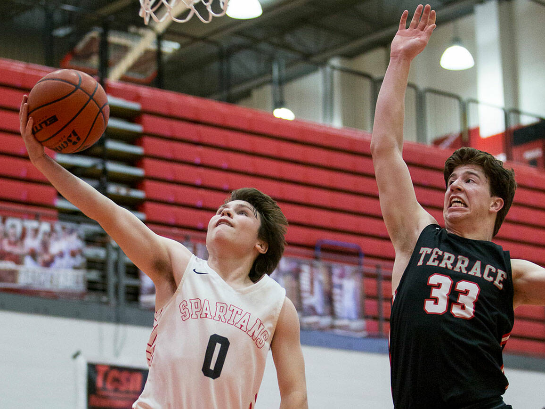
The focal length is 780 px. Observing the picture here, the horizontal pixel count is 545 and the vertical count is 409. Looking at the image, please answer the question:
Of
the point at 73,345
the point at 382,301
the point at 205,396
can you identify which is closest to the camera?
the point at 205,396

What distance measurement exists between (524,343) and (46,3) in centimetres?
920

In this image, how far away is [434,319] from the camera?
2481 mm

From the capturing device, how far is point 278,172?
12.7 metres

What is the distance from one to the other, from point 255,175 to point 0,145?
3960mm

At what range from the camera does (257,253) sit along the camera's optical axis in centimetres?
305

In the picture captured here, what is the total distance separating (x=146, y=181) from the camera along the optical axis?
11508 millimetres

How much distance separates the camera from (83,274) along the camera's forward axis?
8.79 m

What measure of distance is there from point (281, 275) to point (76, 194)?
7.24 m

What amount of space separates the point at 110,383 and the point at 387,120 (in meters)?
6.39

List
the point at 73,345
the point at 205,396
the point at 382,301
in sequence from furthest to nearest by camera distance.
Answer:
the point at 382,301, the point at 73,345, the point at 205,396

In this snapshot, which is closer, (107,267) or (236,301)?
(236,301)

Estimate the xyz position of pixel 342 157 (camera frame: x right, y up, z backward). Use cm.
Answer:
(119, 81, -1335)

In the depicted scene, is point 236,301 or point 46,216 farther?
point 46,216

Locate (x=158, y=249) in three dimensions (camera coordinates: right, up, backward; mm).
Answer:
(-396, -155, -2733)

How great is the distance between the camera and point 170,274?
9.14 ft

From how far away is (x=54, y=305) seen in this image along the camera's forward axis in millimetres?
8597

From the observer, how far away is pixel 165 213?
11.4m

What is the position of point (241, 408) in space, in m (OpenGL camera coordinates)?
(-0.11, -0.70, -2.69)

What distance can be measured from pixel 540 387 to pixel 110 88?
25.4 ft

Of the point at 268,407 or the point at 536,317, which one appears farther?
the point at 536,317

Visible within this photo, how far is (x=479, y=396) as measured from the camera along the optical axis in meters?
2.38

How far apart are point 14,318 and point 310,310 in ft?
11.8
